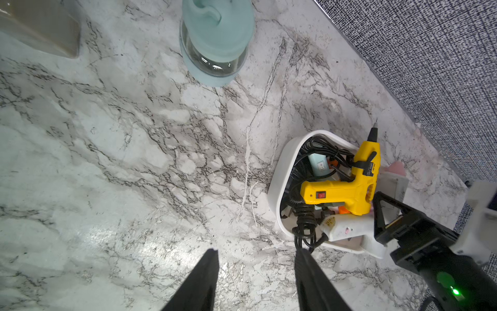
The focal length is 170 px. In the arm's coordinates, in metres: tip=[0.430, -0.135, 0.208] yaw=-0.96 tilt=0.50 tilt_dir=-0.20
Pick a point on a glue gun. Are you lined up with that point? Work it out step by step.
Glue gun: at (354, 192)
Spot straight below the gripper: (208, 176)
Error right in the image ≈ 0.194 m
Error up in the image ≈ -0.017 m
Image right, in the arm's axes = (cos(yaw), sin(yaw)) = (cos(-0.96), sin(-0.96)) = (0.574, -0.819)
Image up, in the arm's axes = (-sin(yaw), cos(yaw)) = (0.819, 0.574)
Move = error right * image right + error up * image up = 0.194 * (0.574, -0.819) + (-0.017) * (0.819, 0.574) = (0.097, -0.169) m
New position = tip + move = (0.430, -0.135) + (0.097, -0.169) = (0.527, -0.304) m
Length of the move = sqrt(0.097^2 + (-0.169)^2) = 0.195 m
Lined up (within 0.02 m)? 0.195 >= 0.02, so no
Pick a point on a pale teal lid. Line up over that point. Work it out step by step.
Pale teal lid: at (220, 23)
Spot straight below the gripper: (208, 176)
Error right in the image ≈ 0.003 m
Error up in the image ≈ 0.156 m
Image right, in the arm's axes = (cos(yaw), sin(yaw)) = (cos(-0.96), sin(-0.96)) = (0.574, -0.819)
Image up, in the arm's axes = (-sin(yaw), cos(yaw)) = (0.819, 0.574)
Move = error right * image right + error up * image up = 0.003 * (0.574, -0.819) + 0.156 * (0.819, 0.574) = (0.129, 0.087) m
New position = tip + move = (0.430, -0.135) + (0.129, 0.087) = (0.559, -0.048) m
Length of the move = sqrt(0.129^2 + 0.087^2) = 0.156 m
Lined up before the move (within 0.02 m)? 0.156 >= 0.02, so no
